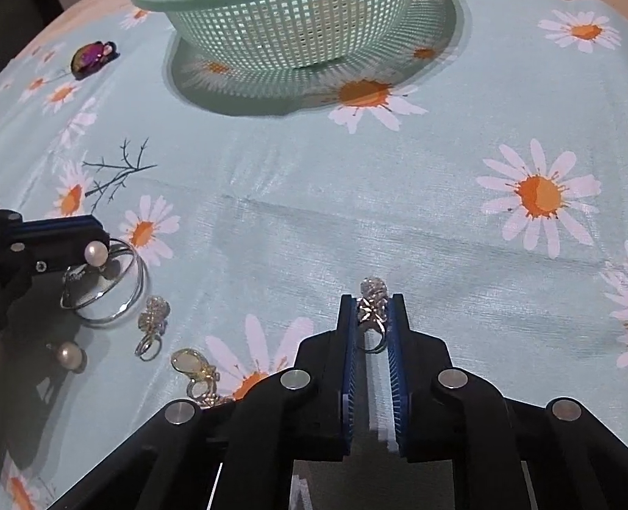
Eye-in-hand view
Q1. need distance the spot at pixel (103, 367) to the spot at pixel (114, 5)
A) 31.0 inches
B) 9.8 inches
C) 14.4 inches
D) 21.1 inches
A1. D) 21.1 inches

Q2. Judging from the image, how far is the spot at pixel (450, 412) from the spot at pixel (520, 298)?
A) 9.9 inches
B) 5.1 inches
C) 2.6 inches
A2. C) 2.6 inches

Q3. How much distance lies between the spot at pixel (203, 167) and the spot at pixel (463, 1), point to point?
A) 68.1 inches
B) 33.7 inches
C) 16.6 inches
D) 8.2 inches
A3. D) 8.2 inches

